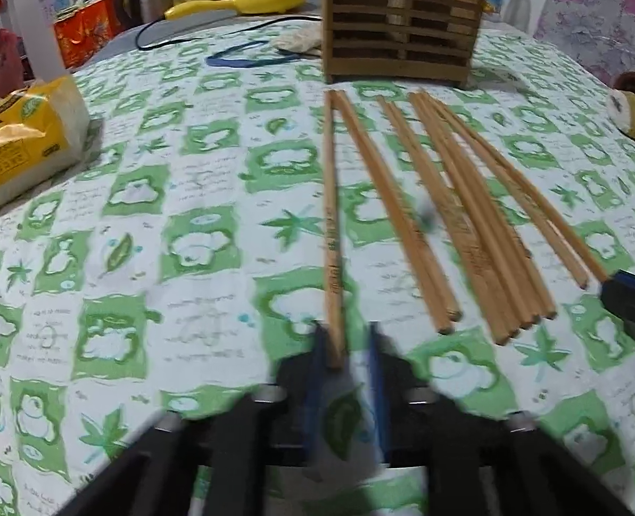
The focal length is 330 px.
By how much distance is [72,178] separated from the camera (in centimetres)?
19.4

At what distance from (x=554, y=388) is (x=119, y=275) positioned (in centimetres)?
20.9

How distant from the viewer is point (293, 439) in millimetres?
68

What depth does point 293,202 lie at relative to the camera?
0.170 meters

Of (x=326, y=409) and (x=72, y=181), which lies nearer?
(x=326, y=409)

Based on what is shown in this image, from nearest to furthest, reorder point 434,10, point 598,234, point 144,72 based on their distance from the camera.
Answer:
point 598,234, point 434,10, point 144,72

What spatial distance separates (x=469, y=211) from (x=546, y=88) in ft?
0.961

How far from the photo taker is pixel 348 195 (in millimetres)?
173

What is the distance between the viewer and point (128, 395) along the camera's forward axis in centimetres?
10.9

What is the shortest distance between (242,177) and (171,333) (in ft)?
0.322

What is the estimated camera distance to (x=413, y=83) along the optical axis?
26.3cm

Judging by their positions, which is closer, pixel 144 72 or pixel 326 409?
pixel 326 409

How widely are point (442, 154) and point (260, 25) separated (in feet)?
1.233

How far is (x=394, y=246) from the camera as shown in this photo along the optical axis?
152 millimetres

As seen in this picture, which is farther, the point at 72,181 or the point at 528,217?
the point at 72,181

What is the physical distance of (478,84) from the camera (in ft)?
0.891

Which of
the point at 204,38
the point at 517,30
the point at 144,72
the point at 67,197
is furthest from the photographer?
the point at 517,30

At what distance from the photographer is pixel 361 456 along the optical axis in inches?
3.83

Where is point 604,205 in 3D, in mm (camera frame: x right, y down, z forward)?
(209, -38, 169)

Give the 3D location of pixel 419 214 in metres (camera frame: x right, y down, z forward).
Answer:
(0.053, -0.023, 0.164)

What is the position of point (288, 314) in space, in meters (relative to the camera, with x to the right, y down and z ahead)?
(-0.012, 0.023, 0.132)

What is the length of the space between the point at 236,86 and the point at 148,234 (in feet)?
0.559

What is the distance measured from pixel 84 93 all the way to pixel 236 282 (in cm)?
38.3
